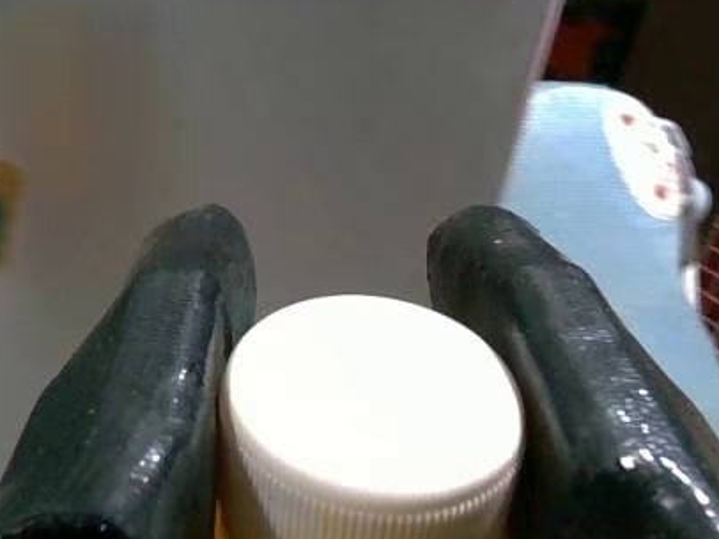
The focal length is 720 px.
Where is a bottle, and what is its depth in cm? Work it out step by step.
Position in the image: (363, 458)
Opposite edges: (220, 458), (517, 468)
Size in pixels = √((517 − 220)² + (468 − 458)²) = 297 px
Actual size ≈ 2.6 cm
Distance from the camera = focal length × actual size ÷ size in pixels = 720 × 2.6 ÷ 297 = 6.3 cm
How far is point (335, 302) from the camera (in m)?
0.076
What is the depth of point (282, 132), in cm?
29.1
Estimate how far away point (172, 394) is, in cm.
6.0
